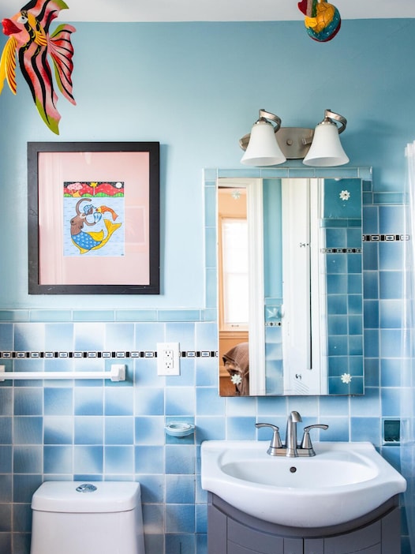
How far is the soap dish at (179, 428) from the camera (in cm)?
176.7
